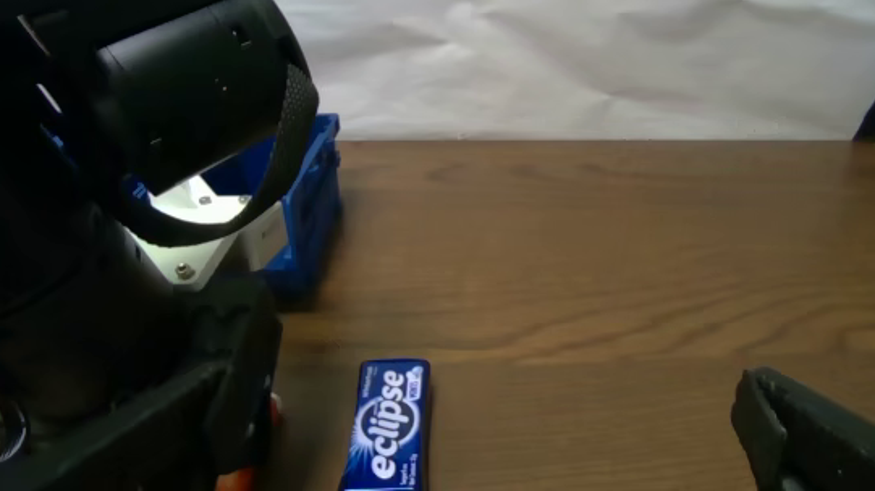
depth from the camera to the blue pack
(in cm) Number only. 24.1
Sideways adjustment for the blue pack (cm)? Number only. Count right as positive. -5.0
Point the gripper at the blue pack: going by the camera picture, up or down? down
